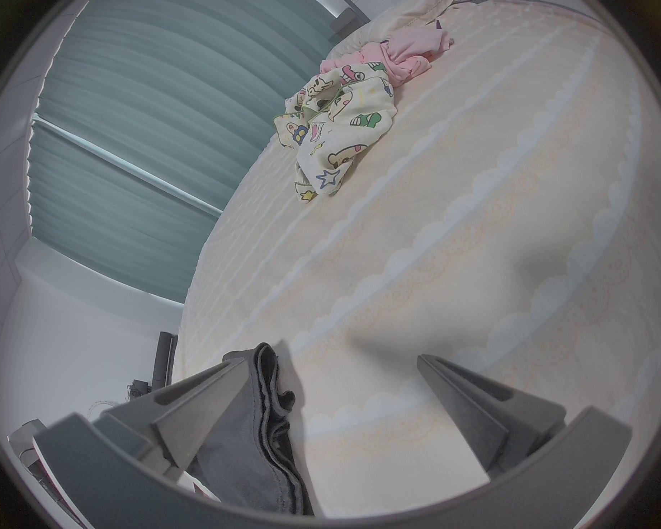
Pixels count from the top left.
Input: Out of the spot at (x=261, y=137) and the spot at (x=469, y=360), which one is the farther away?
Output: the spot at (x=261, y=137)
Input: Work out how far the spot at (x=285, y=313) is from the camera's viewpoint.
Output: Around 200mm.
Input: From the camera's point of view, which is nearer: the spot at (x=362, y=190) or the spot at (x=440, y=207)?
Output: The spot at (x=440, y=207) is in front.
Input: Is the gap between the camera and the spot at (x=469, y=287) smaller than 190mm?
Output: yes
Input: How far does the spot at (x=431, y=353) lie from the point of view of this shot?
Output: Somewhere near 91mm.
